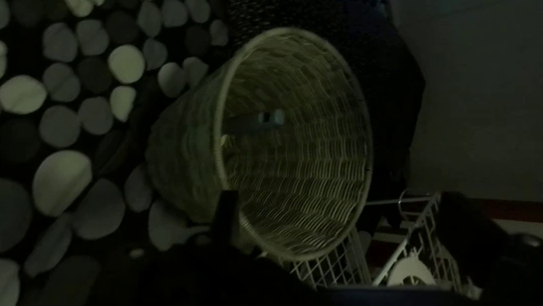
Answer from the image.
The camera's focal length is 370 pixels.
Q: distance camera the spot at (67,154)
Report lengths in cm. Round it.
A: ~48 cm
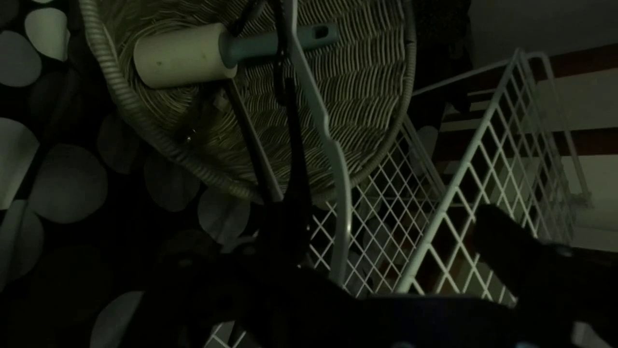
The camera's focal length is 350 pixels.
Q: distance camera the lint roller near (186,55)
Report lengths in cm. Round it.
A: ~40 cm
